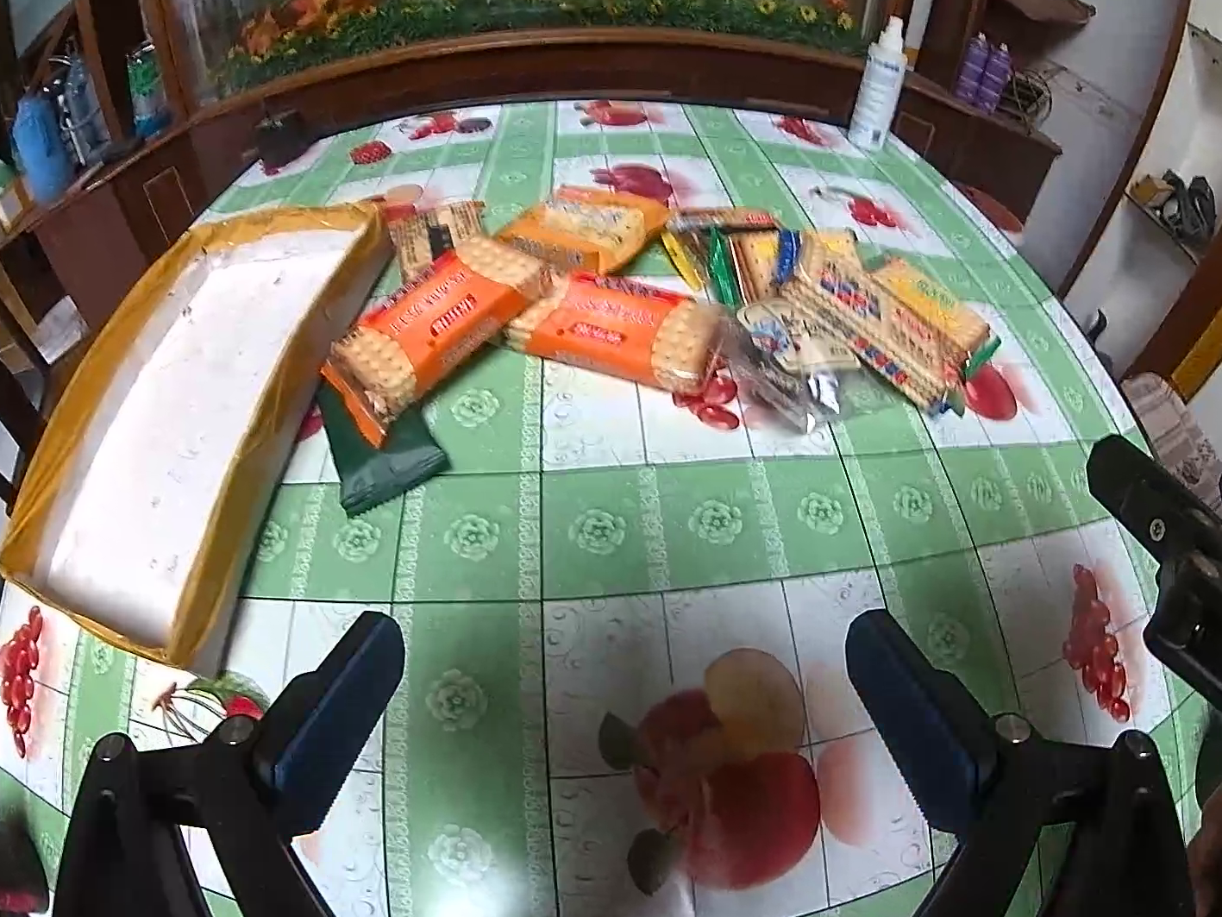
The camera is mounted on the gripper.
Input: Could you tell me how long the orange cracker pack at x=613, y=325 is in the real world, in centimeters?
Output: 9.3 cm
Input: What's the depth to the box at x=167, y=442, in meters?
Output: 0.221 m
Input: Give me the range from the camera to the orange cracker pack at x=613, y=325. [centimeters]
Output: 25.0 cm
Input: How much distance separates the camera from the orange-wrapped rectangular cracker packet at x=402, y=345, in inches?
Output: 8.7 in
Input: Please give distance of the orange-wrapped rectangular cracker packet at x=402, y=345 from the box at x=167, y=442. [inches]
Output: 6.6 in
